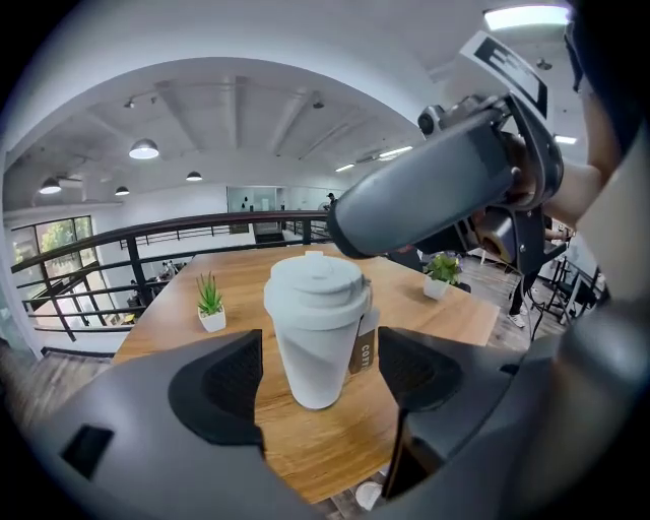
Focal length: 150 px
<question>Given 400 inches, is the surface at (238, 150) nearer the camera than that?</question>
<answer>Yes.</answer>
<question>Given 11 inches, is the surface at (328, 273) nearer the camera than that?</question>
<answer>Yes.</answer>
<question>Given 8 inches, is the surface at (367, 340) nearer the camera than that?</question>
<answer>Yes.</answer>
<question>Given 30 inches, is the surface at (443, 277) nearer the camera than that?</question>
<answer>Yes.</answer>
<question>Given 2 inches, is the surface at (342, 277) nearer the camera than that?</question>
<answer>No.</answer>
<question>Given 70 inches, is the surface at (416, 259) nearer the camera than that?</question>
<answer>Yes.</answer>
